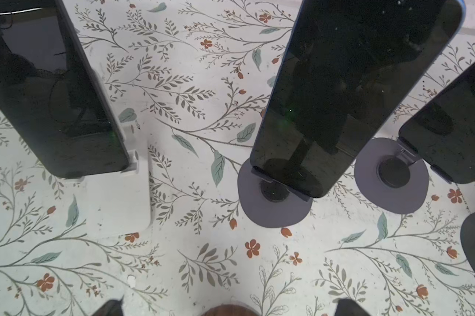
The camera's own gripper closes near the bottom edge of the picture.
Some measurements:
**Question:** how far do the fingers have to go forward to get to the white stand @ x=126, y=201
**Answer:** Around 152 mm to go.

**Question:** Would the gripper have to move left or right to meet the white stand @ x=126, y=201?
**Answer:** Looks like left.

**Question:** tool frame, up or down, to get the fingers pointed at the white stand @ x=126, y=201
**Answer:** It's down in the gripper's frame.

